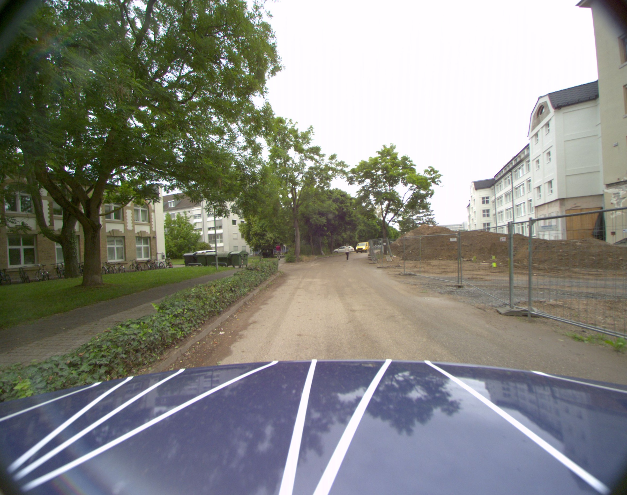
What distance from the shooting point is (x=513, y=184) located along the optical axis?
49.5 meters

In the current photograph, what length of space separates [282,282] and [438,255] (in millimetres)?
13951

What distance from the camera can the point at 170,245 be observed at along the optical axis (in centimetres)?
3512

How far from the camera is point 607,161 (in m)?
17.6

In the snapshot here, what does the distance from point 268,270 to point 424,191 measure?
15.6 m

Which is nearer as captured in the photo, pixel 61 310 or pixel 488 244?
pixel 61 310

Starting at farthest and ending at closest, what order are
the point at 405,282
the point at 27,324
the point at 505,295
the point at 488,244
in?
the point at 488,244 > the point at 405,282 > the point at 505,295 > the point at 27,324

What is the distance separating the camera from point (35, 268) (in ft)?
50.0

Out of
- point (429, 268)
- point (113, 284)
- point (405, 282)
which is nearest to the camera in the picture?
point (405, 282)

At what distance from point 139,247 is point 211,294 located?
72.4 ft

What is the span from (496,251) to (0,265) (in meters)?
33.4

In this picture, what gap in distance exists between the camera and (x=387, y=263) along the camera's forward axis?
1885 cm

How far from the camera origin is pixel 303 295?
787 centimetres

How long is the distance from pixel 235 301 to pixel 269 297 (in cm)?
183

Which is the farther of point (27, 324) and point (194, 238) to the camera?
point (194, 238)

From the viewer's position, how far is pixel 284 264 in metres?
21.8

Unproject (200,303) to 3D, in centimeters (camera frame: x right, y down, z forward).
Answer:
(-228, 108, 441)

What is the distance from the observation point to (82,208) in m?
8.26

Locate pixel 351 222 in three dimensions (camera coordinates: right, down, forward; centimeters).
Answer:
(580, -439, 3496)

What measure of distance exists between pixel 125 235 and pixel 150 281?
40.1ft

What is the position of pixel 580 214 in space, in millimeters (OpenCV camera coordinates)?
(32194, -4358, 26632)

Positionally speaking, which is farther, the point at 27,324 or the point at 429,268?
the point at 429,268

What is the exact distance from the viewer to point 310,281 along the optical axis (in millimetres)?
11168
